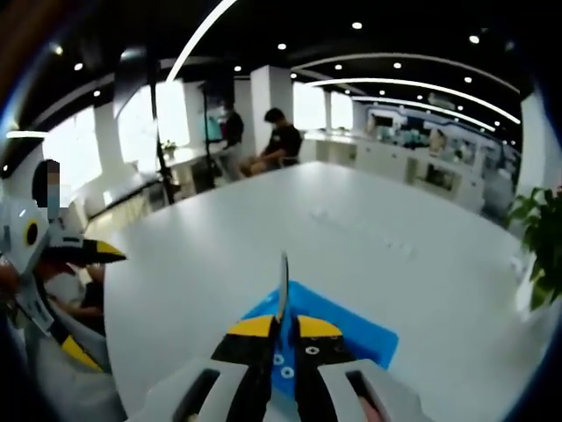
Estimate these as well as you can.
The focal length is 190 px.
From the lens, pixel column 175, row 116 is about 2.689 meters away.
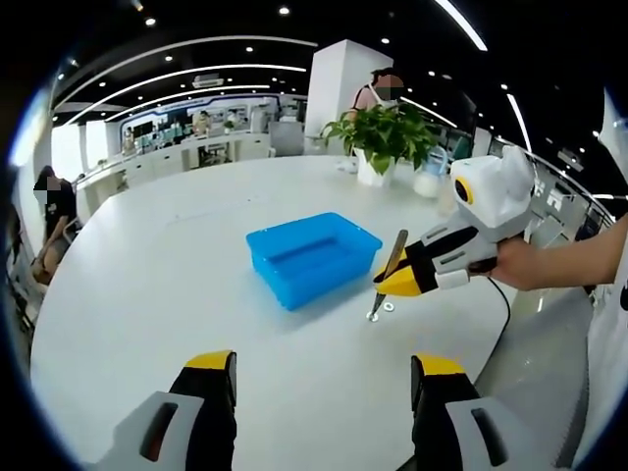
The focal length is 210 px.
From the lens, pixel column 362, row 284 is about 0.307 meters away.
